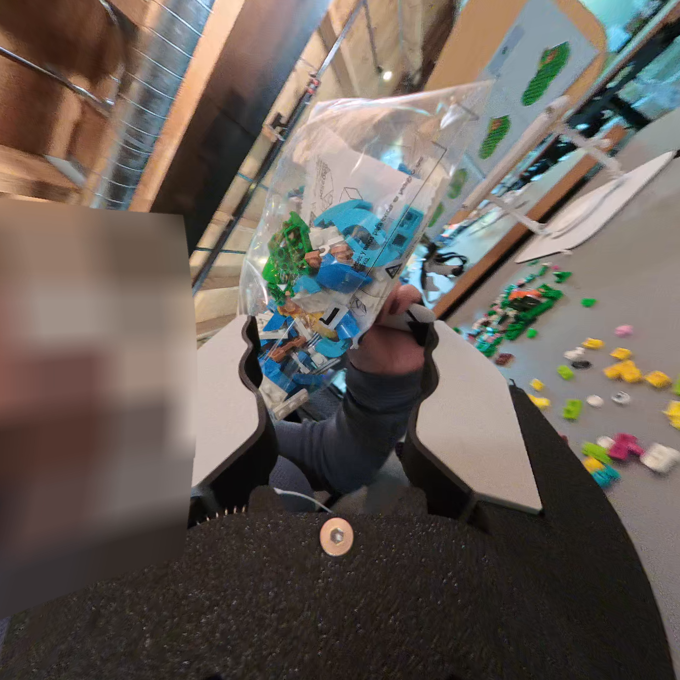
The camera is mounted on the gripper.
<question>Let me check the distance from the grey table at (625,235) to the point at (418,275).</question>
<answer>about 60.9 cm</answer>
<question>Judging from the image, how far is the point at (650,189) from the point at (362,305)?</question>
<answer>about 48.2 cm</answer>
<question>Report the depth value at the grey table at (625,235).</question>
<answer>about 33.8 cm</answer>
